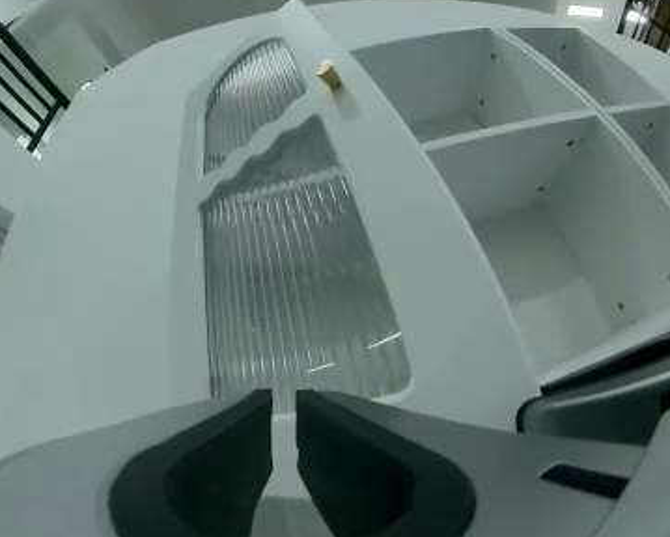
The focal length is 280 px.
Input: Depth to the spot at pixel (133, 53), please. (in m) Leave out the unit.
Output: 2.174
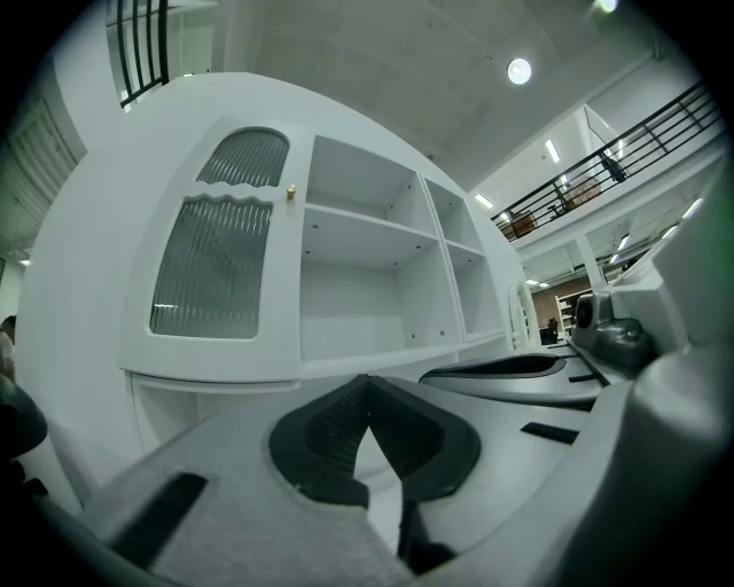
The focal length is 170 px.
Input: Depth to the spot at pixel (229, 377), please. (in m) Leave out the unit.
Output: 0.185
